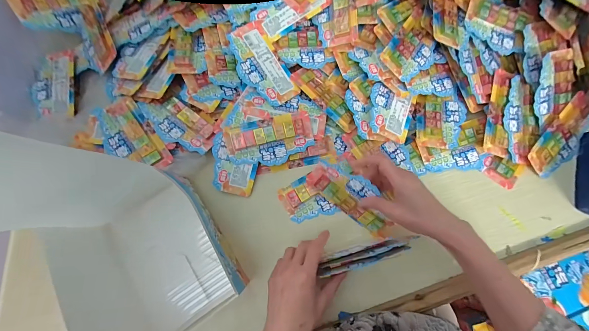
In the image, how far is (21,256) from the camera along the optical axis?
0.417 meters

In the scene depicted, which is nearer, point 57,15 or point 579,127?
point 579,127

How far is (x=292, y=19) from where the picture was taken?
0.454m

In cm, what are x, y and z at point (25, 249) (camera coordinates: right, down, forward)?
(-43.7, 13.6, 42.3)

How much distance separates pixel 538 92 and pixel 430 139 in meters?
0.178

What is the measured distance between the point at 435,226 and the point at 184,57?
452mm

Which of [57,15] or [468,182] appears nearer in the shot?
[468,182]

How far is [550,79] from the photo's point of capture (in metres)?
0.411

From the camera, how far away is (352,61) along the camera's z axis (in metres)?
0.458

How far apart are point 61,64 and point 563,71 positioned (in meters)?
0.855

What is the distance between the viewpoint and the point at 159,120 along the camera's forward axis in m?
0.440

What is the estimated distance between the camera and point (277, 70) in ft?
1.484

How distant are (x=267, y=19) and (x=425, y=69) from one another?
28.4 centimetres

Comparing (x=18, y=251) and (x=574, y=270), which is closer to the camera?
(x=18, y=251)

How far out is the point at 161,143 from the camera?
43.3 cm

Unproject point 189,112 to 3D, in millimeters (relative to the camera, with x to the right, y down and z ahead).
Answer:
(-180, -91, 443)

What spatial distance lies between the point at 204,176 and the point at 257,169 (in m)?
0.088

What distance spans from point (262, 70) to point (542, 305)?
0.476 meters

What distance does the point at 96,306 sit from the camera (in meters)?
0.349

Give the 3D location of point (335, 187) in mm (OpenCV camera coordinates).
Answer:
(63, 34, 399)

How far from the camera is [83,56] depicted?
1.590 ft
